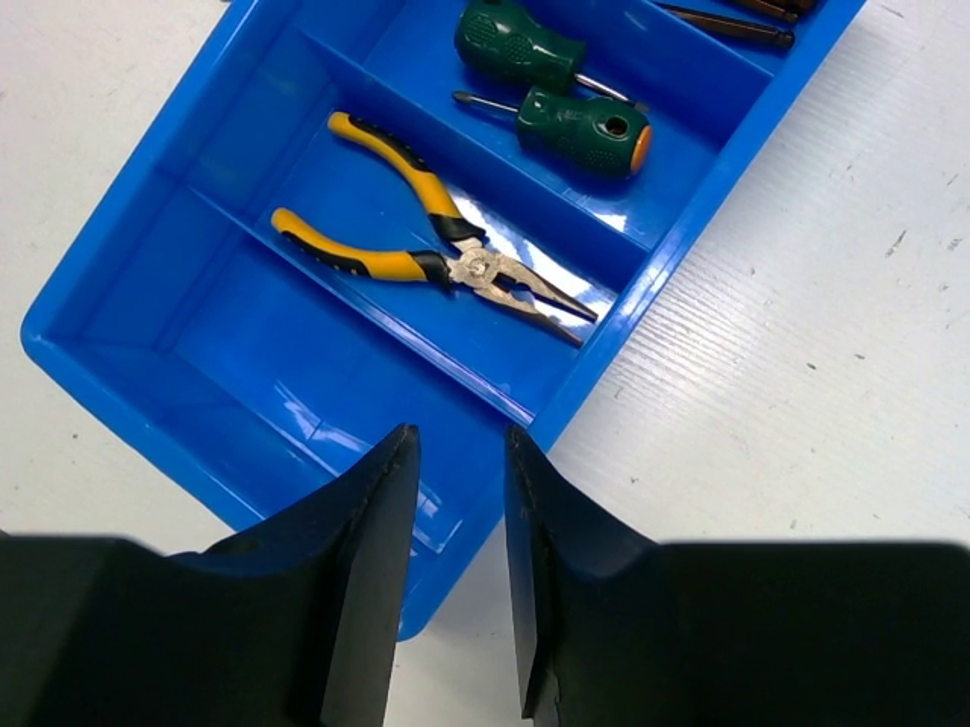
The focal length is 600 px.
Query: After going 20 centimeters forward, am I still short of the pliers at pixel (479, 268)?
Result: No
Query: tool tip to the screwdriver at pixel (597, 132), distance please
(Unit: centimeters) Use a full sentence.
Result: The gap between the jaw tips and the screwdriver at pixel (597, 132) is about 16.8 centimeters.
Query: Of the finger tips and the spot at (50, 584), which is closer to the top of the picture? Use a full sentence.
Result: The finger tips are nearer the top of the picture than the spot at (50, 584).
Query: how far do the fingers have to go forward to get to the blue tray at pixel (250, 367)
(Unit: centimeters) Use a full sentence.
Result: Ignoring sideways offset, the blue tray at pixel (250, 367) is ahead of the fingertips along the approach axis by 11.3 centimeters.
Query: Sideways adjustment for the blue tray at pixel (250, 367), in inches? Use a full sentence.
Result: I need to move sideways to line up with the blue tray at pixel (250, 367), and the move is 4.5 inches left.
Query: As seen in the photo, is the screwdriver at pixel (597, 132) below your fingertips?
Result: No.
